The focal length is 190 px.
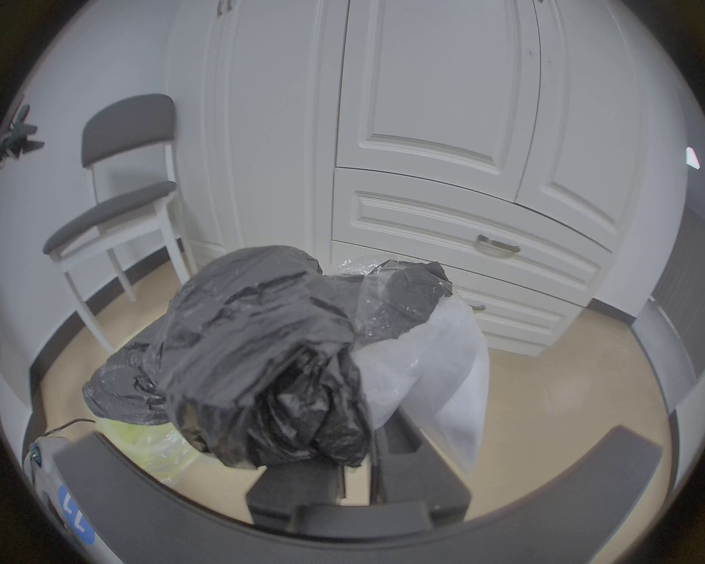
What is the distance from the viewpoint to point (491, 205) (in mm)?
324

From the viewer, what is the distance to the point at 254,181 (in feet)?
1.52

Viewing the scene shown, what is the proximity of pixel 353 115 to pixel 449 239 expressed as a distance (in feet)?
1.10

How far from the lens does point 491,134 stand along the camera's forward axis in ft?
0.83

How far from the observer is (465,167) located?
30.6 cm

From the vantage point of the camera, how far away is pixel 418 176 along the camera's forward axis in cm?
34.5

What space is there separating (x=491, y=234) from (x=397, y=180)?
23.6 cm

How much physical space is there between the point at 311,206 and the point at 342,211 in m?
0.09

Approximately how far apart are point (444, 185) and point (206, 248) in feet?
2.91

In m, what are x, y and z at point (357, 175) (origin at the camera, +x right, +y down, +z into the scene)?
(0.009, -0.232, 0.381)

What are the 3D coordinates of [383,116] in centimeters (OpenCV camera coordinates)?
(6.0, -32.7, 30.0)

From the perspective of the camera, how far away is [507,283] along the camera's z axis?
396 mm

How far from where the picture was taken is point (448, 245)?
402 mm

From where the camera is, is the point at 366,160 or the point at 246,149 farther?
the point at 246,149

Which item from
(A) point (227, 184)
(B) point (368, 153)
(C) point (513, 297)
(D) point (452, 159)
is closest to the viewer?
(D) point (452, 159)

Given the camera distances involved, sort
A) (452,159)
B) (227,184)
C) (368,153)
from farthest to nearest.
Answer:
1. (227,184)
2. (368,153)
3. (452,159)

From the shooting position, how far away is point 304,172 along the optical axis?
0.41 meters

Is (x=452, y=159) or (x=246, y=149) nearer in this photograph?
(x=452, y=159)

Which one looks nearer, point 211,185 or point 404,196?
point 404,196

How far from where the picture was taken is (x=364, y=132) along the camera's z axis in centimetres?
32.8

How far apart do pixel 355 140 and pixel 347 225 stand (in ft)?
0.64

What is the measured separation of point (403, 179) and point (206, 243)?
795mm

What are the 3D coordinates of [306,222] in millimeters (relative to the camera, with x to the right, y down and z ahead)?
(-125, -159, 490)
